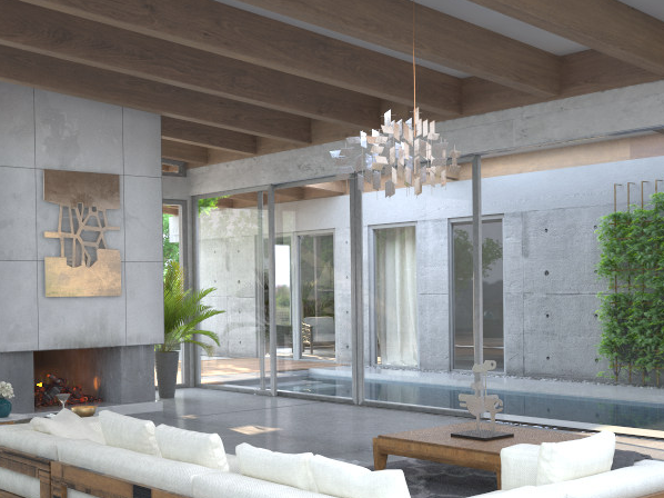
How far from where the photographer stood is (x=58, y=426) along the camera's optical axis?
590 cm

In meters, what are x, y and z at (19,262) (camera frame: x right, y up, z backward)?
(-3.25, -0.14, -10.07)

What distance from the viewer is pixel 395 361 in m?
11.2

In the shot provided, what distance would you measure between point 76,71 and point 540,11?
487cm

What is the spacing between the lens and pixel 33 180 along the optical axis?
10219mm

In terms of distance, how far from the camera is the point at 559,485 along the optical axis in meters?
4.17

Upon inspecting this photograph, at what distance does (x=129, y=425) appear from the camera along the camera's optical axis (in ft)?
17.0

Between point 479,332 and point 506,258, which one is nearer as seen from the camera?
point 479,332

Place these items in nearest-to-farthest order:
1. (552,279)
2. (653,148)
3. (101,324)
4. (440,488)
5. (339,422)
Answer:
(440,488)
(339,422)
(101,324)
(653,148)
(552,279)

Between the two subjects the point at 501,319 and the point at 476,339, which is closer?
the point at 476,339

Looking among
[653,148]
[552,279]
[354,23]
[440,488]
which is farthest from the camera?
[552,279]

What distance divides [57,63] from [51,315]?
8.52ft

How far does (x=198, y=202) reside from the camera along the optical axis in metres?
14.0

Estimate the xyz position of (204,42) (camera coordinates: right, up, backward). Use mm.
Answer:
(-1050, 1692, -8167)

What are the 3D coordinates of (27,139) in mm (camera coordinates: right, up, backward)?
(-3184, 1144, -10195)

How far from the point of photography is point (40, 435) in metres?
5.69

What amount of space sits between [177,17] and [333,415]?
4.70 metres

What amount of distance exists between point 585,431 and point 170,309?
5516 mm

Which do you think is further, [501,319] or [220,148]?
[501,319]

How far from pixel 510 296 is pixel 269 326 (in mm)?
4266

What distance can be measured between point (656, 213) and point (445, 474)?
23.8 feet

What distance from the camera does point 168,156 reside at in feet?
43.4

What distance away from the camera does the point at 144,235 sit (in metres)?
11.1
